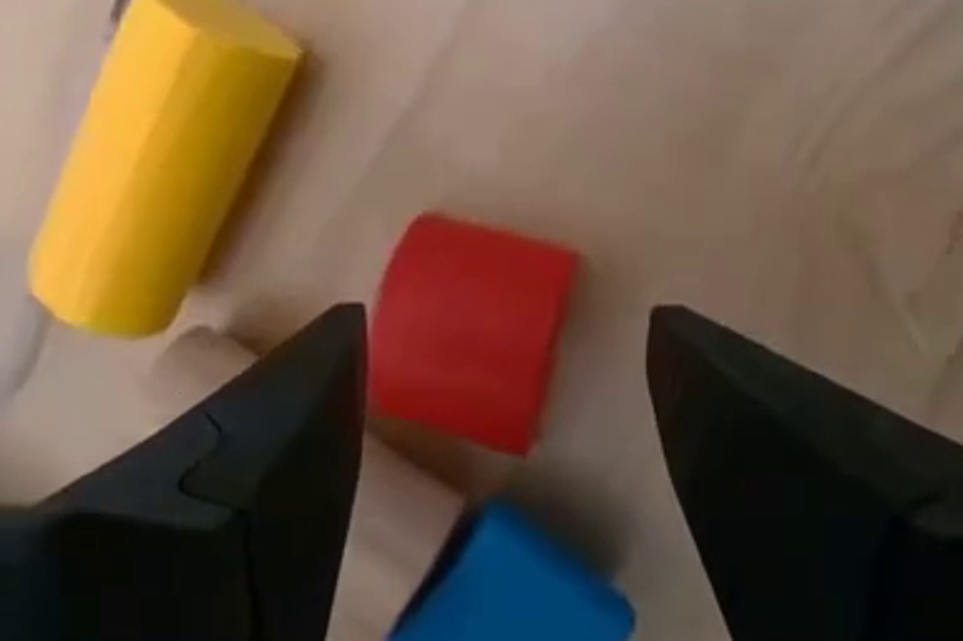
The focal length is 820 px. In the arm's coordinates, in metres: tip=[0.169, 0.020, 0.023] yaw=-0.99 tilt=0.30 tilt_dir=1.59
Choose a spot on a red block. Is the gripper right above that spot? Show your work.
Red block: pixel (473, 330)
Going straight down, the gripper lands at: (524, 313)
Offset right in the picture: about -0.008 m
Offset up in the picture: about -0.003 m
Picture right, in the arm's axes = (cos(yaw), sin(yaw)) = (cos(-0.99), sin(-0.99)) = (0.549, -0.836)
Picture up, in the arm's axes = (-sin(yaw), cos(yaw)) = (0.836, 0.549)
Move = offset right * picture right + offset up * picture up = -0.008 * (0.549, -0.836) + (-0.003) * (0.836, 0.549) = (-0.007, 0.005) m
Goal = tip + move = (0.169, 0.020) + (-0.007, 0.005) = (0.162, 0.025) m
Length of the move = sqrt((-0.007)^2 + 0.005^2) = 0.009 m
Lined up (within 0.02 m)? 0.009 < 0.02, so yes
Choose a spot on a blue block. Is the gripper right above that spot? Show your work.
Blue block: pixel (504, 594)
Going straight down, the gripper lands at: (524, 313)
Offset right in the picture: about -0.003 m
Offset up in the picture: about -0.050 m
Picture right, in the arm's axes = (cos(yaw), sin(yaw)) = (cos(-0.99), sin(-0.99)) = (0.549, -0.836)
Picture up, in the arm's axes = (-sin(yaw), cos(yaw)) = (0.836, 0.549)
Move = offset right * picture right + offset up * picture up = -0.003 * (0.549, -0.836) + (-0.050) * (0.836, 0.549) = (-0.043, -0.025) m
Goal = tip + move = (0.169, 0.020) + (-0.043, -0.025) = (0.126, -0.005) m
Length of the move = sqrt((-0.043)^2 + (-0.025)^2) = 0.050 m
Lined up (within 0.02 m)? 0.050 >= 0.02, so no
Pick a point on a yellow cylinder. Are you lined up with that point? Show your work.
Yellow cylinder: pixel (162, 154)
Going straight down, the gripper lands at: (524, 313)
Offset right in the picture: about -0.058 m
Offset up in the picture: about 0.024 m
Picture right, in the arm's axes = (cos(yaw), sin(yaw)) = (cos(-0.99), sin(-0.99)) = (0.549, -0.836)
Picture up, in the arm's axes = (-sin(yaw), cos(yaw)) = (0.836, 0.549)
Move = offset right * picture right + offset up * picture up = -0.058 * (0.549, -0.836) + 0.024 * (0.836, 0.549) = (-0.012, 0.062) m
Goal = tip + move = (0.169, 0.020) + (-0.012, 0.062) = (0.157, 0.082) m
Length of the move = sqrt((-0.012)^2 + 0.062^2) = 0.063 m
Lined up (within 0.02 m)? 0.063 >= 0.02, so no
